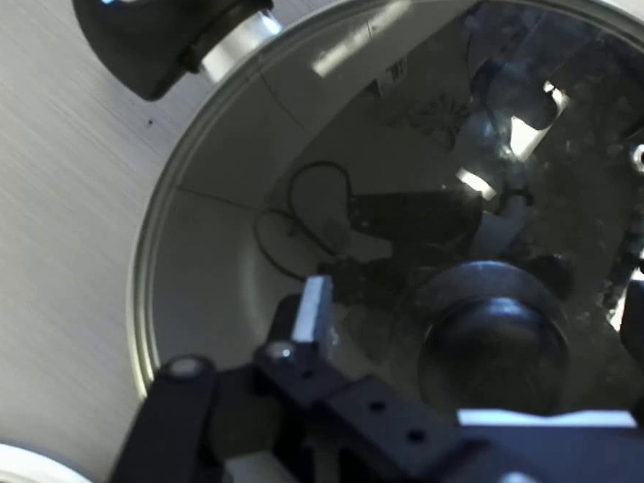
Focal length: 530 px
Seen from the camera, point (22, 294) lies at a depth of 0.331 m.
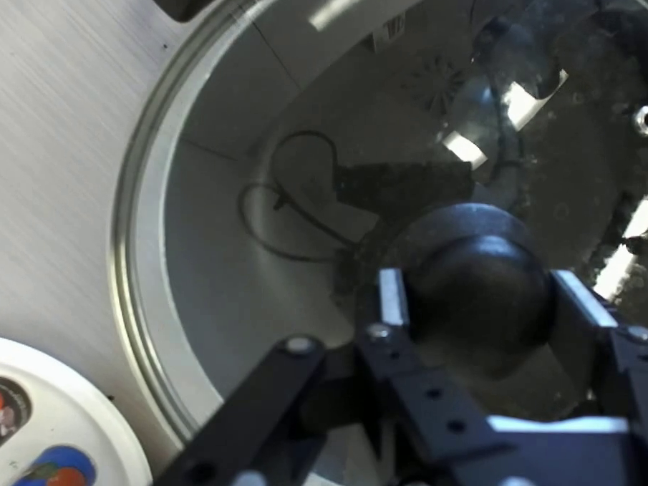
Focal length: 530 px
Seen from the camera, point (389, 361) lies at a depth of 0.113 m.
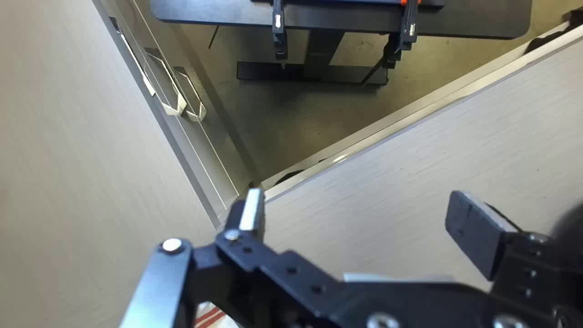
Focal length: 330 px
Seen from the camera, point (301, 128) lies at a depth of 1.545 m.
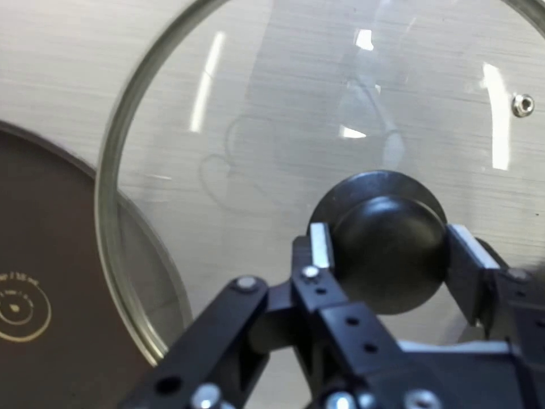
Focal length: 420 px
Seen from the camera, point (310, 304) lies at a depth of 0.108 m.
